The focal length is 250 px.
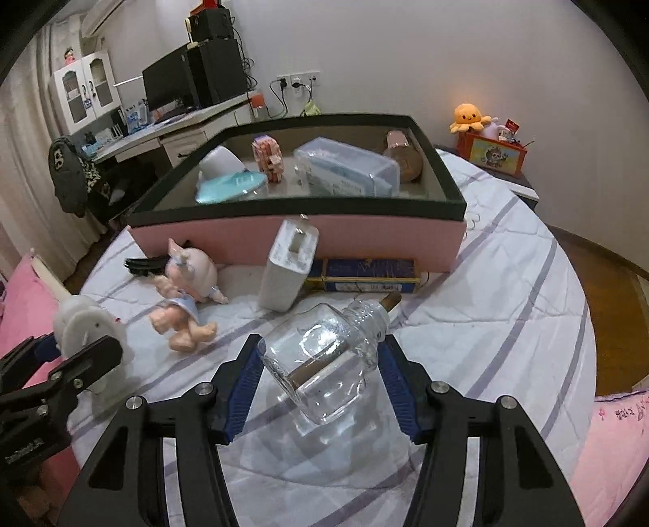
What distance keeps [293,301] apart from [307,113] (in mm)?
1189

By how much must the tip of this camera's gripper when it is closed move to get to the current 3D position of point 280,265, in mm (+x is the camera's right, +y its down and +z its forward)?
(-22, -43, 3)

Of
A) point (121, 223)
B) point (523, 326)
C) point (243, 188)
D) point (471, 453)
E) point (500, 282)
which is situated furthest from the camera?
point (121, 223)

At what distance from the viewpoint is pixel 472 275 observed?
0.162m

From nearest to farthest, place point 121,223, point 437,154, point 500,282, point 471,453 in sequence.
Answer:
point 471,453, point 500,282, point 437,154, point 121,223

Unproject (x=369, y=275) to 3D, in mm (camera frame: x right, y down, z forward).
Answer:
(33, -2, 161)

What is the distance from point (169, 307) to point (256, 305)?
61 mm

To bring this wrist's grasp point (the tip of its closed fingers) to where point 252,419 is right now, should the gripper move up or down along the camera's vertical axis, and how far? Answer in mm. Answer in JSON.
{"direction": "down", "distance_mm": 41}

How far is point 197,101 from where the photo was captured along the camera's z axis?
921 mm

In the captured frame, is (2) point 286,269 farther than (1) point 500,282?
No

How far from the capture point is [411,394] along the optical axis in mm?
73

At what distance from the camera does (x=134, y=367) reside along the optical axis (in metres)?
0.139

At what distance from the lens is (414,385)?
0.252ft

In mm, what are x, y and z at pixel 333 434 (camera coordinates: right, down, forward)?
(7, 79, 109)

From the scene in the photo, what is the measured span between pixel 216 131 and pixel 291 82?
1.683 ft

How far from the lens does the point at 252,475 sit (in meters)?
0.095

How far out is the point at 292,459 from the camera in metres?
0.101

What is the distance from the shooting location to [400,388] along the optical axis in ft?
0.268

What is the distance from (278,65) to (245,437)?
5.012 feet

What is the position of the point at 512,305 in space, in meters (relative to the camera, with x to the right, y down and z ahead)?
(0.139, 0.020, 0.140)

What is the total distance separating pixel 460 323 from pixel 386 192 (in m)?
0.100

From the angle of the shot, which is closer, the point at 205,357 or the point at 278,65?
the point at 205,357

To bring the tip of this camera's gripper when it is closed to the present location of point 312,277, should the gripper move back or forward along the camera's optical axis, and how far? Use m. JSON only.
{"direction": "forward", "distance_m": 0.038}

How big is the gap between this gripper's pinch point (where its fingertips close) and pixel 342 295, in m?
0.048

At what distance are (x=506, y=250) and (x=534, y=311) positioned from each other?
0.210 ft

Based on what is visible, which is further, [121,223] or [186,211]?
[121,223]

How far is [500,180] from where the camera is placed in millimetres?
827
